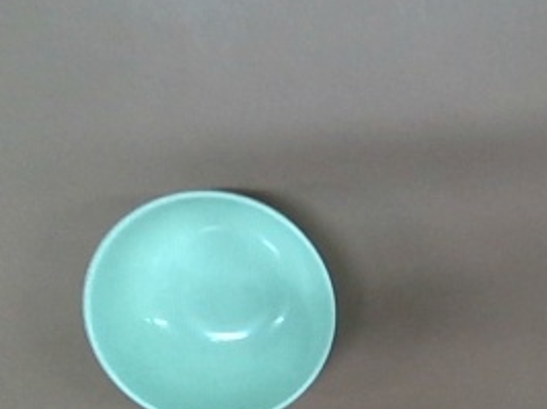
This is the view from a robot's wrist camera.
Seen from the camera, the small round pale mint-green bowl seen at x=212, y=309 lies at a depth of 18.9 inches.
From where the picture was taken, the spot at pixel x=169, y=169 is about 18.6 inches away.
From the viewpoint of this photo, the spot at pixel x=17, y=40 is 18.1 inches away.
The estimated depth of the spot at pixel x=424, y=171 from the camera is 18.0 inches.
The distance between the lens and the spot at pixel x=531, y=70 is 17.2 inches.
